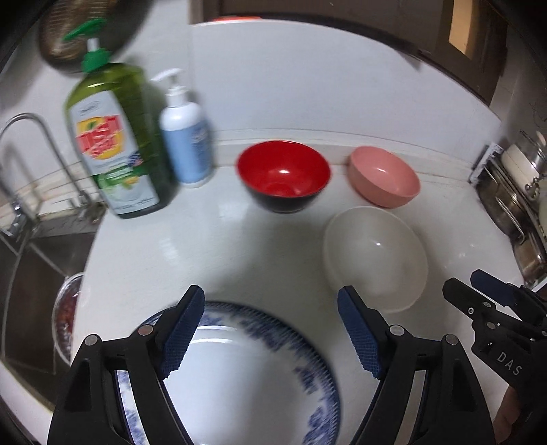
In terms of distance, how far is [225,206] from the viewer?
0.915ft

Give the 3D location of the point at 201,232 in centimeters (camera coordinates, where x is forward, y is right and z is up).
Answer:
(25.2, -8.6, 0.0)

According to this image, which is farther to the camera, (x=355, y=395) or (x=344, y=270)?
(x=344, y=270)

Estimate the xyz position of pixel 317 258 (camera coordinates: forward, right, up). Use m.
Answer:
(0.239, 0.053, -0.030)

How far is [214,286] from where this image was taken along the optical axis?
0.212m

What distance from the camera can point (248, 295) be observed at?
0.208 meters

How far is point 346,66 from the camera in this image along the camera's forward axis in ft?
0.713

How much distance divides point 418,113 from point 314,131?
211 mm

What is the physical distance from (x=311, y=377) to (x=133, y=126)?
29.4 cm

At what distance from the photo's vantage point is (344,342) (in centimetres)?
18.0

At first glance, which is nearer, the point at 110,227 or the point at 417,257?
the point at 417,257

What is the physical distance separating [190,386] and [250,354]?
6.9 cm

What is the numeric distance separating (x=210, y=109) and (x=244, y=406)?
1.193ft

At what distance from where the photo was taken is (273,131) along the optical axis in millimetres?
306

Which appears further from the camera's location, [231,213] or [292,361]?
[231,213]

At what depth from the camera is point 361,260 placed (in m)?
0.238

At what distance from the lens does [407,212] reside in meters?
0.294

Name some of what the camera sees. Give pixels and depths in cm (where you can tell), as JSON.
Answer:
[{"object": "blue-patterned white plate", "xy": [245, 376], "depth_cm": 15.5}, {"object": "pink bowl", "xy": [384, 177], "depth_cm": 31.3}, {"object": "tap", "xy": [58, 153]}, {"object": "white bowl", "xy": [376, 256], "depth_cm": 24.2}, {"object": "green dish-soap bottle", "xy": [116, 143], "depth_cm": 16.6}, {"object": "white-blue pump bottle", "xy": [186, 133], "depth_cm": 22.1}]
